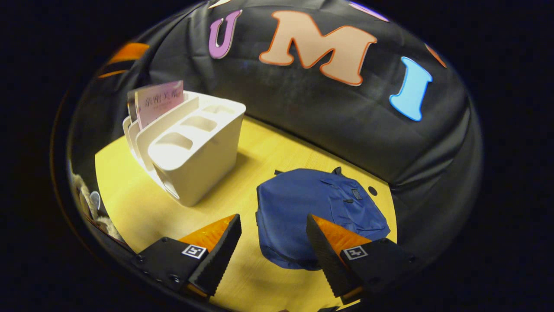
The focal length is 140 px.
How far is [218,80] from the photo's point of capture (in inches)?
20.80

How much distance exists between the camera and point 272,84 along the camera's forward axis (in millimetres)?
494

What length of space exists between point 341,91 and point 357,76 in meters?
0.095

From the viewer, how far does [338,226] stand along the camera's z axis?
110mm

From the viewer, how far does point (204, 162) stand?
0.782ft

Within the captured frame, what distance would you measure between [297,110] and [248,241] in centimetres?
53.5

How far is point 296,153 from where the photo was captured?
55.1 cm

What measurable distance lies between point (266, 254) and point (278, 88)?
61.2 centimetres

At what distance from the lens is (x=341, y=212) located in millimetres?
311

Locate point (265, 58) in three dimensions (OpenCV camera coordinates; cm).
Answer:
(-4.7, -45.2, 40.4)

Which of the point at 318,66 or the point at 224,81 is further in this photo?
the point at 224,81

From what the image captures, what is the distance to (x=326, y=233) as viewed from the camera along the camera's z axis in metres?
0.099

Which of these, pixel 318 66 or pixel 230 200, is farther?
pixel 318 66

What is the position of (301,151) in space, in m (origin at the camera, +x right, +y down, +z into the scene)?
(0.102, -0.040, 0.572)

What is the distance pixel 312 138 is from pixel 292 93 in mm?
240

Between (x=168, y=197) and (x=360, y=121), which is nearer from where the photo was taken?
(x=168, y=197)

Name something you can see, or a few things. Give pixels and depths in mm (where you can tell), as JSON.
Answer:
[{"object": "flat dark-blue fabric schoolbag", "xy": [294, 202], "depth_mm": 310}, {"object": "pink-covered book", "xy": [159, 102]}, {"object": "yellow wooden table", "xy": [130, 203]}, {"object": "white plastic bookshelf", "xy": [190, 147]}]

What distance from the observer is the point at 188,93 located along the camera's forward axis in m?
0.345
